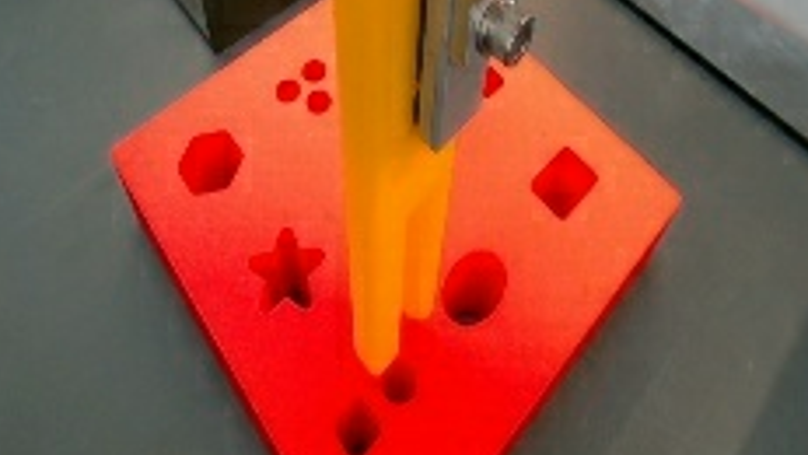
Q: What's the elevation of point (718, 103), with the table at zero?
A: It's 0.0 centimetres up.
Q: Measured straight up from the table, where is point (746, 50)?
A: It's 1.8 centimetres up.
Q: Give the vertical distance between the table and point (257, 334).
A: Its height is 4.9 centimetres.
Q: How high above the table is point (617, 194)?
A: It's 4.9 centimetres up.
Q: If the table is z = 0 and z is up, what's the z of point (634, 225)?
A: Its height is 4.9 centimetres.
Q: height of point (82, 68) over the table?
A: Its height is 0.0 centimetres.
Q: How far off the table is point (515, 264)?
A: Its height is 4.9 centimetres.
